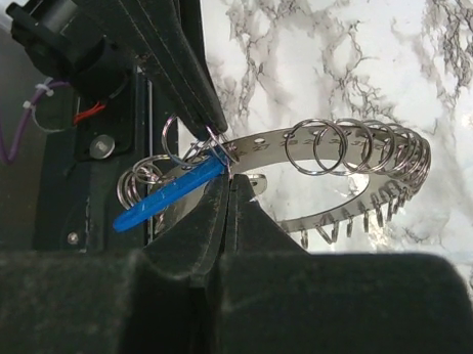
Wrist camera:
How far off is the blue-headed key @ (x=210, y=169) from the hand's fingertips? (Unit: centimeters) Around 1.0 centimeters.
